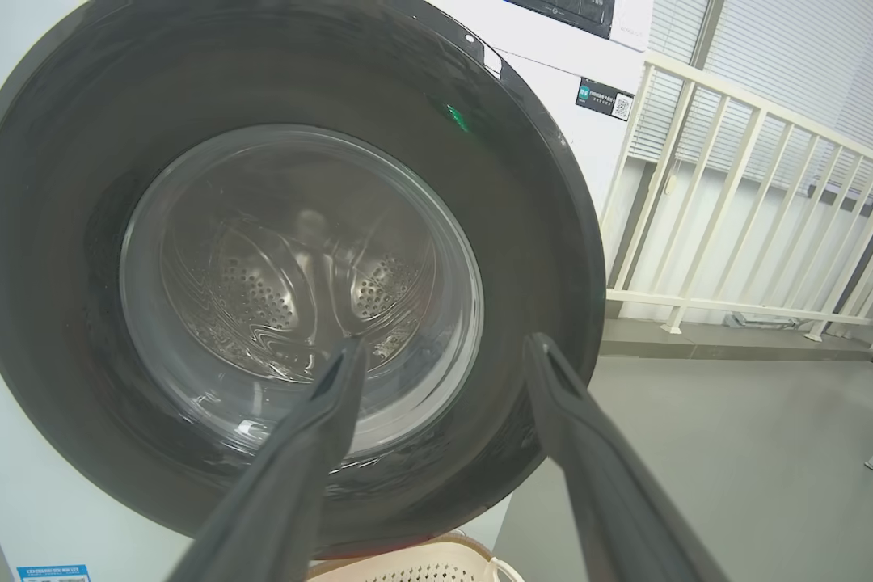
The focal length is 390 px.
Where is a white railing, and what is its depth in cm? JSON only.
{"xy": [794, 300], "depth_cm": 165.4}
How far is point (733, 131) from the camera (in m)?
1.308
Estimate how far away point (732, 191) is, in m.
1.373
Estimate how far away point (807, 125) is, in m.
1.256
